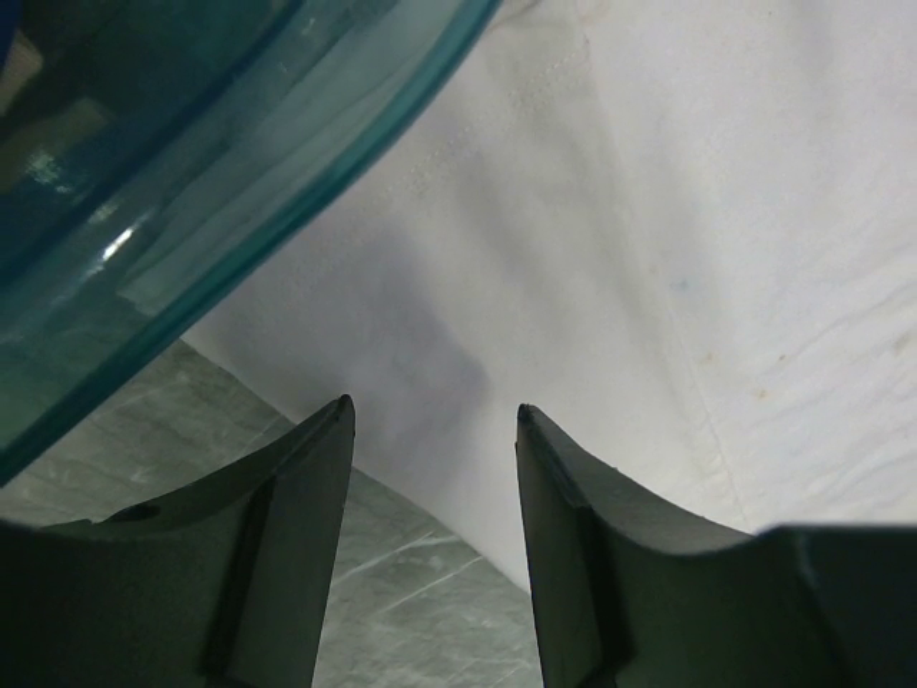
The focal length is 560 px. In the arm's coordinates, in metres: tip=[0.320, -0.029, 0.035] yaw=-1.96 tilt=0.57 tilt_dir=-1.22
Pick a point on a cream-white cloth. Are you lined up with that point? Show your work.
Cream-white cloth: at (641, 228)
Where the gripper would land: (401, 368)
Gap right in the image ≈ 0.081 m
Gap up in the image ≈ 0.033 m
Image right, in the arm's axes = (cos(yaw), sin(yaw)) = (cos(-1.96), sin(-1.96)) = (-0.379, -0.925)
Image up, in the arm's axes = (-sin(yaw), cos(yaw)) = (0.925, -0.379)
Move = gap right × image right + gap up × image up = 0.081 × (-0.379, -0.925) + 0.033 × (0.925, -0.379) = (0.000, -0.087) m
Goal = tip + move = (0.320, -0.029) + (0.000, -0.087) = (0.320, -0.116) m
Distance to move = √(0.000² + (-0.087)²) = 0.087 m
Lined up (within 0.02 m)? 0.087 ≥ 0.02, so no
